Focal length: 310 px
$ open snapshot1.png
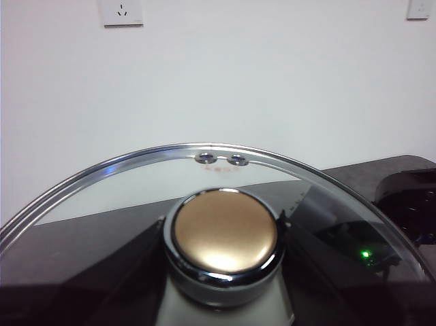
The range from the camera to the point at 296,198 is 7.5 inches.
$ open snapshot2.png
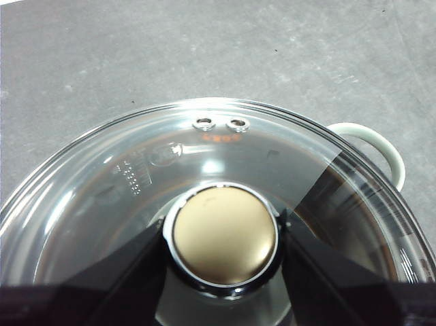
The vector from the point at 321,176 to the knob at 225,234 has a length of 3.7 inches.
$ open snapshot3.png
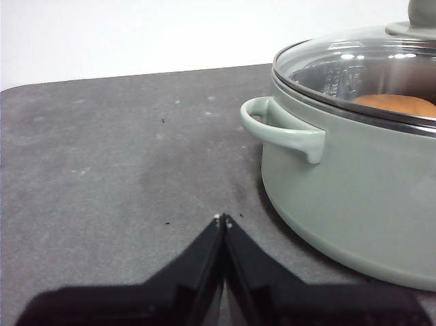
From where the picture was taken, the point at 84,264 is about 10.4 inches away.
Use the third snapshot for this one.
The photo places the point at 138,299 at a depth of 2.1 inches.
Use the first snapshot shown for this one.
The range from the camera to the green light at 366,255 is 6.4 inches.
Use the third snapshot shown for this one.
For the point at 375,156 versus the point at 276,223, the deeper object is the point at 276,223.
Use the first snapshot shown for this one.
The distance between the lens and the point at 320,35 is 32.8 inches.
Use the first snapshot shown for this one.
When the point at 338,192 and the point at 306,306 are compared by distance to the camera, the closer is the point at 306,306.
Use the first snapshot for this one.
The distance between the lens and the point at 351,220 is 6.9 inches.
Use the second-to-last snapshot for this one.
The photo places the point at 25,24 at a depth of 18.9 inches.
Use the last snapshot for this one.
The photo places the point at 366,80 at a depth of 13.3 inches.
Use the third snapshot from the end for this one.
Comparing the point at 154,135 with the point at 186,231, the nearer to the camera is the point at 186,231.
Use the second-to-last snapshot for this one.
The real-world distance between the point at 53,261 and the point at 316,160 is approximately 5.9 inches.
